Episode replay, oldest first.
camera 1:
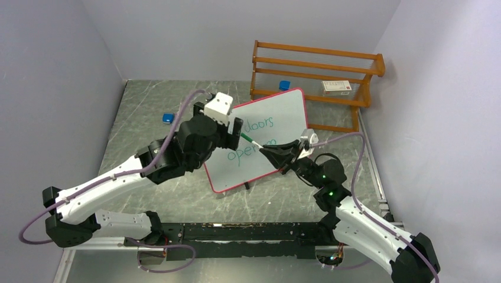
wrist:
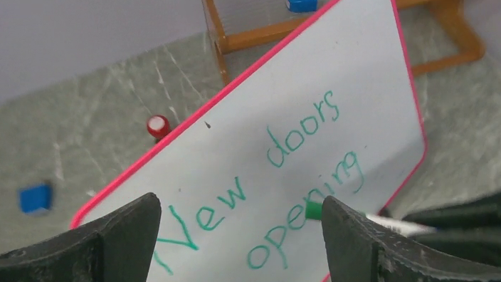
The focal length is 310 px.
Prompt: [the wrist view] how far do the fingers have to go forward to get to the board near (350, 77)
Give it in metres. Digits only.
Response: 0.221

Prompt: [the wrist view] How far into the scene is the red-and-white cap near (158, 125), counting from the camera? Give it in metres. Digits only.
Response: 0.482

